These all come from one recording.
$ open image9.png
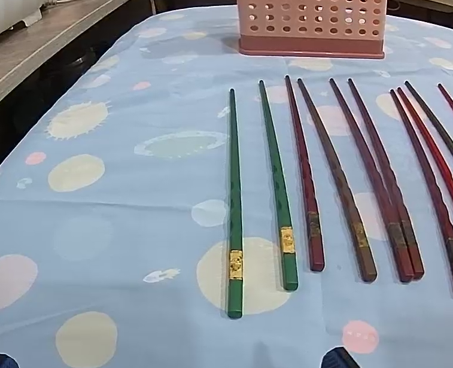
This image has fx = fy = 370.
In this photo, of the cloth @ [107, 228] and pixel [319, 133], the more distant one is pixel [319, 133].
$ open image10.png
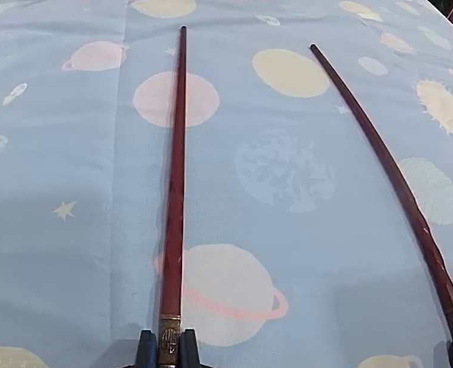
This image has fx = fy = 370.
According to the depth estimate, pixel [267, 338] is 5.0 inches from the camera.
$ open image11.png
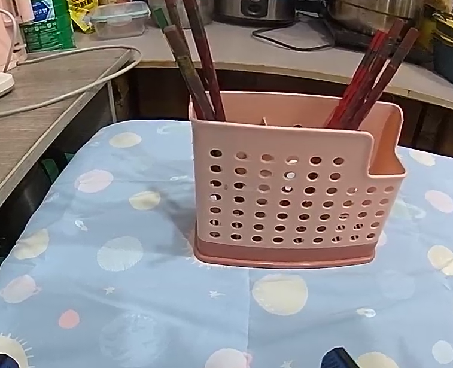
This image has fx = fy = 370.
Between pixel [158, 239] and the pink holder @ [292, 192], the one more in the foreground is the pink holder @ [292, 192].
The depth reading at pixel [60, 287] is 12.0 inches.
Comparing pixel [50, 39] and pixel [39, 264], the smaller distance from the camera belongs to pixel [39, 264].
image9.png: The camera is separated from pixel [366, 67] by 15.3 inches.
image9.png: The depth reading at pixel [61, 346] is 6.4 inches.
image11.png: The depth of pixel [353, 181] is 11.3 inches.
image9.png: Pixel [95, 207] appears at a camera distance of 9.5 inches.
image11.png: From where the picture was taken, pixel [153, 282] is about 12.5 inches away.
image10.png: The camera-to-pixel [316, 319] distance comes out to 5.3 inches.
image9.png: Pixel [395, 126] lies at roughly 11.9 inches from the camera.
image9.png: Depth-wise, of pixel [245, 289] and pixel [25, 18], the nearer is pixel [245, 289].
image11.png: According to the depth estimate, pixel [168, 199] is 16.2 inches from the camera.
